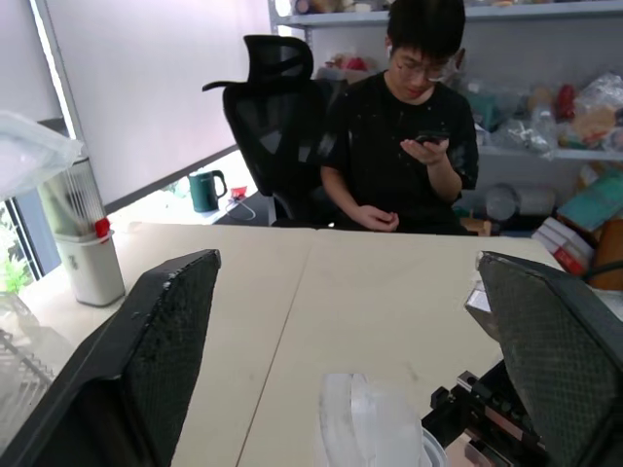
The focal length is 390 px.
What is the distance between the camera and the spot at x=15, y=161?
23.2 cm
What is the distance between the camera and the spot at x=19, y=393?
26.8 cm
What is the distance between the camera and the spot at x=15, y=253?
95.9 cm
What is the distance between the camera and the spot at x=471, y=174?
115.3 cm
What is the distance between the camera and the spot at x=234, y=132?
109.5 cm
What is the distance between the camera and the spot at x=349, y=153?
116.5 cm
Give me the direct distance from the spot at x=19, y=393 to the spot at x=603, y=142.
171.0 cm
